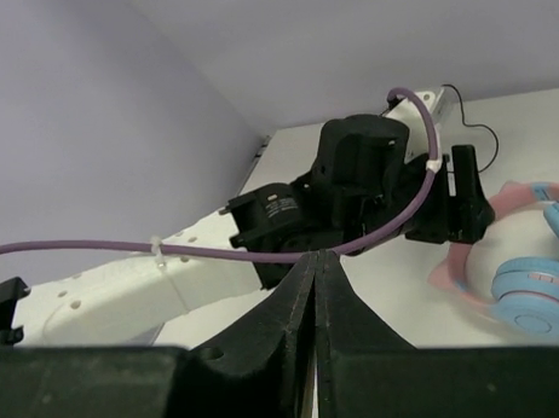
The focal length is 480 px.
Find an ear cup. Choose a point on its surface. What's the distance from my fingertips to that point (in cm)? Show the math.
Where the fingertips would meet: pixel (319, 261), depth ≈ 14.9 cm
Ear cup: pixel (540, 292), depth ≈ 42.6 cm
Forward = object depth − fingertip depth = 42.6 − 14.9 = 27.7 cm
Right of the fingertips ≈ 18.8 cm
Down from the fingertips ≈ 6.5 cm
Distance = √(forward² + right² + down²) = √(27.7² + 18.8² + 6.5²) = 34.1 cm
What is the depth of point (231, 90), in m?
1.003
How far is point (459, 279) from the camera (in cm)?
55.7
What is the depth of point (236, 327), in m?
0.088
